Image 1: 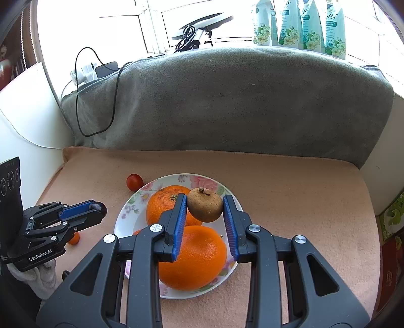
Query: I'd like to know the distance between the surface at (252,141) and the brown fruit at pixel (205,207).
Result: The straight-line distance between the surface at (252,141) and the brown fruit at pixel (205,207) is 17.3 centimetres.
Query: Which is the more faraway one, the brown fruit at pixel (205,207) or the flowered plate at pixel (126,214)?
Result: Between the brown fruit at pixel (205,207) and the flowered plate at pixel (126,214), the one lying at greater depth is the flowered plate.
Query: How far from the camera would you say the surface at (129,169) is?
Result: The surface at (129,169) has a depth from the camera of 31.0 centimetres.
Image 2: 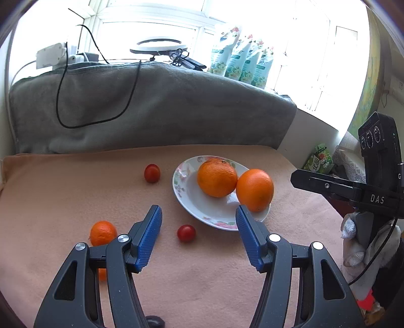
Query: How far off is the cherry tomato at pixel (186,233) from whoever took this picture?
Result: The distance between the lens and the cherry tomato at pixel (186,233) is 19.2 centimetres.
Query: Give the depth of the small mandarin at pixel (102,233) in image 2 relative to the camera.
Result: Looking through the camera, the small mandarin at pixel (102,233) in image 2 is about 14.4 centimetres away.
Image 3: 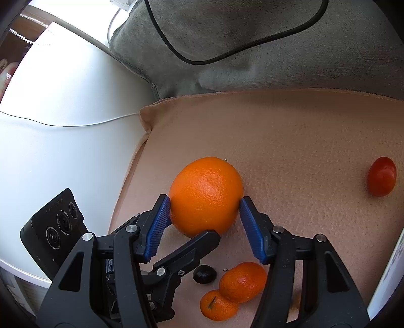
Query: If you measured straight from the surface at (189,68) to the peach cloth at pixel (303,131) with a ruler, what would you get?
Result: In the real scene, the surface at (189,68) and the peach cloth at pixel (303,131) are separated by 18.1 centimetres, point to point.
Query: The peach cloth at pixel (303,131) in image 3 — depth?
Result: The distance from the camera to the peach cloth at pixel (303,131) in image 3 comes out to 12.6 centimetres.
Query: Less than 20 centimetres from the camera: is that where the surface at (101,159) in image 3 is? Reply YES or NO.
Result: NO
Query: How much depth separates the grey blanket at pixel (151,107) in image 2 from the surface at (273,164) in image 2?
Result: The additional distance from the camera to the surface at (273,164) in image 2, beyond the grey blanket at pixel (151,107) in image 2, is 15.6 centimetres.
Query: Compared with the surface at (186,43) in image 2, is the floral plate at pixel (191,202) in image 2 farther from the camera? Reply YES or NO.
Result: NO
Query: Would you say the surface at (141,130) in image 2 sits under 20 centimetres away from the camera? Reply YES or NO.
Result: NO
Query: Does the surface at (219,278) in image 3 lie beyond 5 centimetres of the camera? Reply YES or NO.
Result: YES
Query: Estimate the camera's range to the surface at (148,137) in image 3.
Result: The scene depth at the surface at (148,137) in image 3 is 32.2 centimetres.
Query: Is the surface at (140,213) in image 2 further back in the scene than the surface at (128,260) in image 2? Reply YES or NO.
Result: YES
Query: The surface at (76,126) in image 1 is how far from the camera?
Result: Looking through the camera, the surface at (76,126) in image 1 is about 36.4 centimetres away.
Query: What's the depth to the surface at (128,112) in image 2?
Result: The surface at (128,112) in image 2 has a depth from the camera of 26.1 centimetres.
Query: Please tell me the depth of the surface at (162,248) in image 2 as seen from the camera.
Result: The estimated depth of the surface at (162,248) in image 2 from the camera is 18.2 centimetres.
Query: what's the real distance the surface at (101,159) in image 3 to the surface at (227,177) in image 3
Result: Straight-line distance, the surface at (101,159) in image 3 to the surface at (227,177) in image 3: 27.8 centimetres.
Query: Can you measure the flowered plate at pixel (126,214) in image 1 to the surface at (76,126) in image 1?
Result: The flowered plate at pixel (126,214) in image 1 and the surface at (76,126) in image 1 sit about 38.0 centimetres from each other.
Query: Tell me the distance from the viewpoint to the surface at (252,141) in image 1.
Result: Relative to the camera, the surface at (252,141) in image 1 sits at a depth of 24.7 centimetres.
